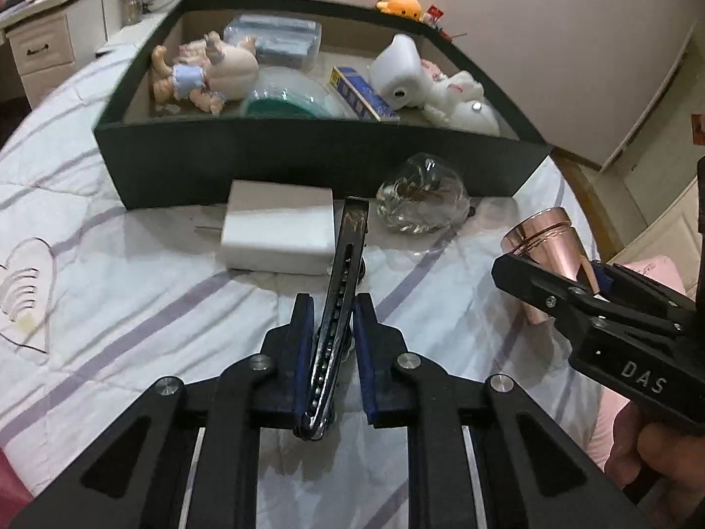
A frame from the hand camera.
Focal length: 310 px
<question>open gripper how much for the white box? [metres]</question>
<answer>0.049</answer>
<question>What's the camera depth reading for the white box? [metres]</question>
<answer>0.132</answer>
